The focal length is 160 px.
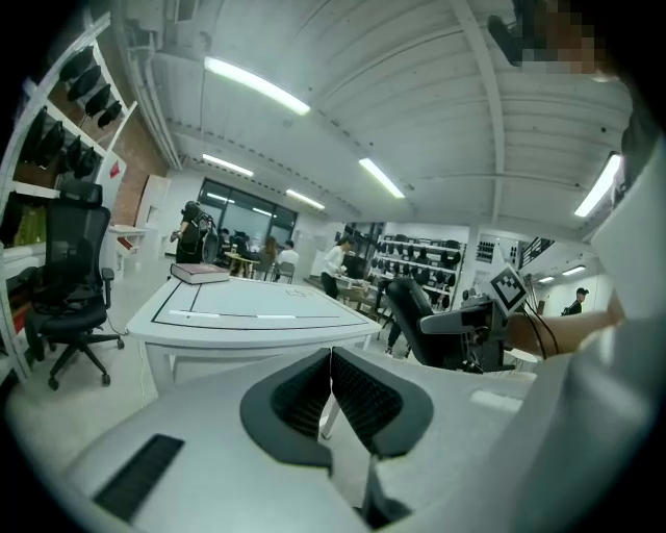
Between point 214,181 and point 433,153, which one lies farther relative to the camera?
point 214,181

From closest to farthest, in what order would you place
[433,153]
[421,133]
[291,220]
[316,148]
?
[421,133] < [433,153] < [316,148] < [291,220]

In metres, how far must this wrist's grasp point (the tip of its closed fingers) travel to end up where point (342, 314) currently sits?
0.61

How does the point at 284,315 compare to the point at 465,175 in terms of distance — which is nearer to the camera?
the point at 284,315

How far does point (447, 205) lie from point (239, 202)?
577.4 centimetres

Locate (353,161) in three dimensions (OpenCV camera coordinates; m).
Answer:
(0.371, -1.925, 2.569)

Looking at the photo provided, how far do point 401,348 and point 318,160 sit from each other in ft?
12.13

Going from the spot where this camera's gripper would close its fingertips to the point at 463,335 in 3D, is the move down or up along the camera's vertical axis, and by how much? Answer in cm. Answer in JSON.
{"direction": "down", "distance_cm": 4.4}

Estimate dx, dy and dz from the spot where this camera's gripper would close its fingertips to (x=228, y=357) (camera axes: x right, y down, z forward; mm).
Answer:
(-262, 168, 199)

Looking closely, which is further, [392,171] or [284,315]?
[392,171]

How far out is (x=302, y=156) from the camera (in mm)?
2746

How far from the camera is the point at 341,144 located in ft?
6.40

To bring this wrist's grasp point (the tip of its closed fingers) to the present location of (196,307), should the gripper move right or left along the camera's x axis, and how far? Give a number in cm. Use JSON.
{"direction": "left", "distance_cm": 39.6}

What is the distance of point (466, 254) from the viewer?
2.76 metres

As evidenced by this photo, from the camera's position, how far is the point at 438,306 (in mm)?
2680

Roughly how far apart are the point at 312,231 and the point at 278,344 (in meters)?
5.07

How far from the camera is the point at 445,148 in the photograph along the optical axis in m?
1.53

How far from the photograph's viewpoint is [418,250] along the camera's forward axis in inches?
122.02

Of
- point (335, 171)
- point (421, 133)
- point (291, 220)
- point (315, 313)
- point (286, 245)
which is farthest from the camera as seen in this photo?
point (291, 220)

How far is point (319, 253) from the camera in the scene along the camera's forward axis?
18.222 feet

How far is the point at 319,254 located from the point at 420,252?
3426 mm

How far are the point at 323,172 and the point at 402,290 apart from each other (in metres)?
3.70

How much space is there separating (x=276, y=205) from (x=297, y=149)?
2.72m

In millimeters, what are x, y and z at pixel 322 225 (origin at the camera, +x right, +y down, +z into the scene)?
(-381, -1418, 5315)

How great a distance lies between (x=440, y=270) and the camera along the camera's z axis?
272.7 centimetres

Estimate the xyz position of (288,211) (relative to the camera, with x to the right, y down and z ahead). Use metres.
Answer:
(-1.509, -1.861, 5.089)

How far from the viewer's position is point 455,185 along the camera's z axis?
7.181 ft
